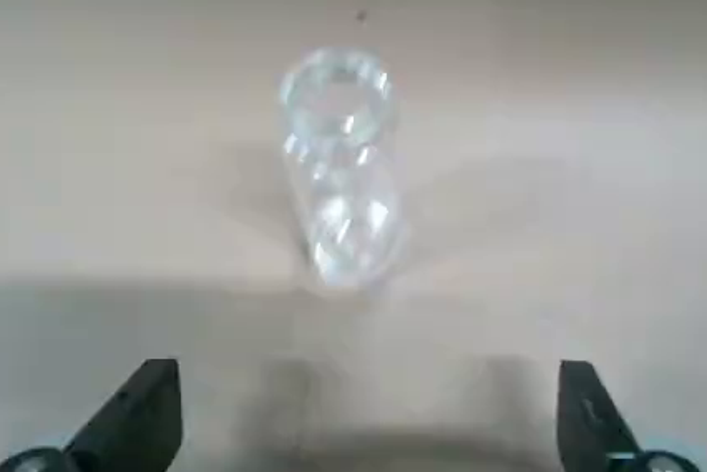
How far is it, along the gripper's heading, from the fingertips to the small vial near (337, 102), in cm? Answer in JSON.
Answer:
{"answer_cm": 4.5}
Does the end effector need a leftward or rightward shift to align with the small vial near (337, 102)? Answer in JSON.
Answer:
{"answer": "left"}
